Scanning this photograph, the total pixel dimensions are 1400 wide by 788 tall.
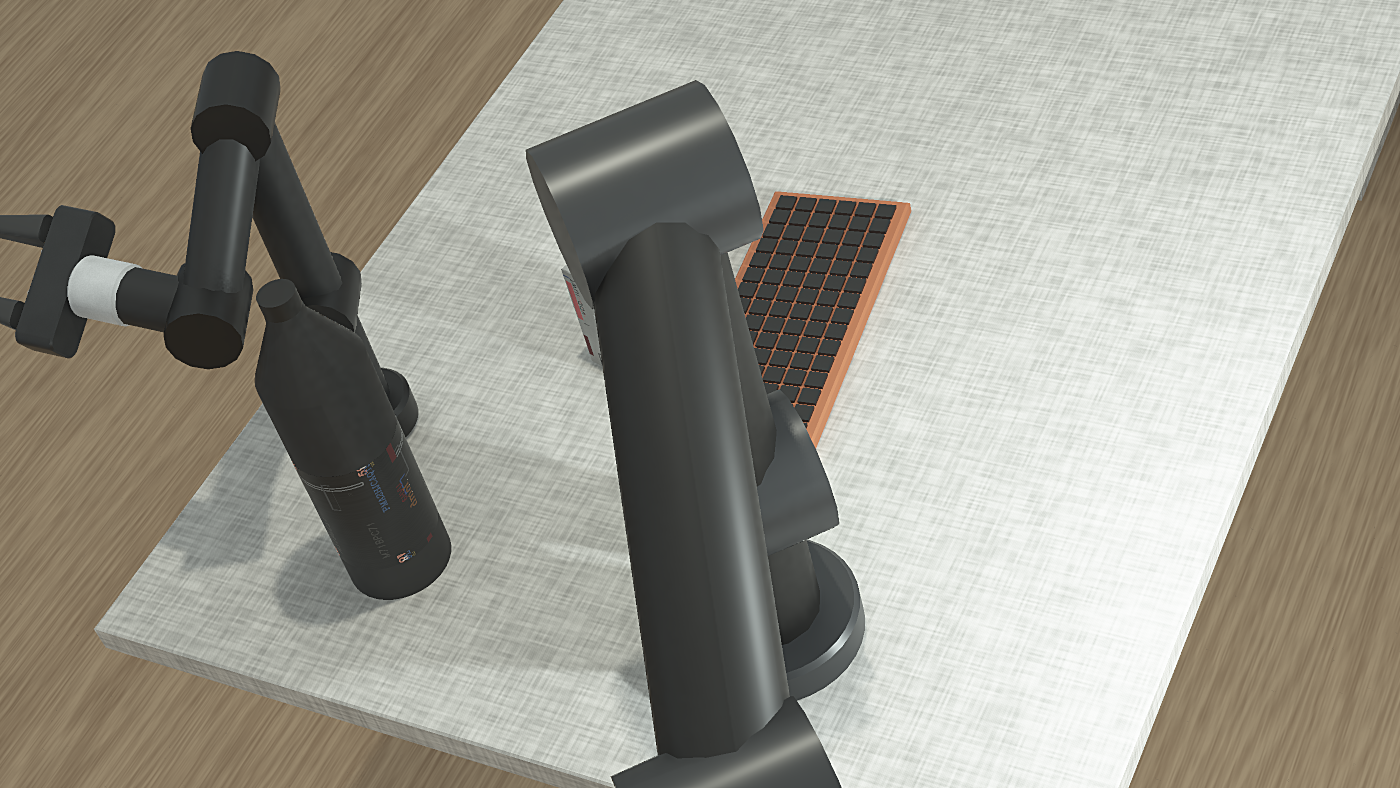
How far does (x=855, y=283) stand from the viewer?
76.57 inches

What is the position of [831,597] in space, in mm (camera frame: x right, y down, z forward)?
(100, 154, 1691)

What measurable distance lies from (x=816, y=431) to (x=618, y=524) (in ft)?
0.591

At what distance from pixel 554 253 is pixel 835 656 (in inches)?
22.83

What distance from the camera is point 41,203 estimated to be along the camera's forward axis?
3.695 meters

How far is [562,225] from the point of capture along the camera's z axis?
137.1 cm

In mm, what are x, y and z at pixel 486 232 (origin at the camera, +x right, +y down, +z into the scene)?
(-203, -153, 2118)

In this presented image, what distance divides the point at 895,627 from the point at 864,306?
0.339 m

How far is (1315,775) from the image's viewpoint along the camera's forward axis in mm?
2490

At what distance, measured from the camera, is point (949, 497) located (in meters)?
1.780

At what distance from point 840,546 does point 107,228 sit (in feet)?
2.091

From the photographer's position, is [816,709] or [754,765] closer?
[754,765]

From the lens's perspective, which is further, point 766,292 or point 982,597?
point 766,292

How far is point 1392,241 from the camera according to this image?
3.022 meters

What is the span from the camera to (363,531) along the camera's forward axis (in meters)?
1.762

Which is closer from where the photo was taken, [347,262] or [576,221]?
[576,221]

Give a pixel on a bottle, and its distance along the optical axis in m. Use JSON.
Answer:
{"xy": [348, 448], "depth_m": 1.697}

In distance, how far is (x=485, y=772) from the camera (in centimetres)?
272.1
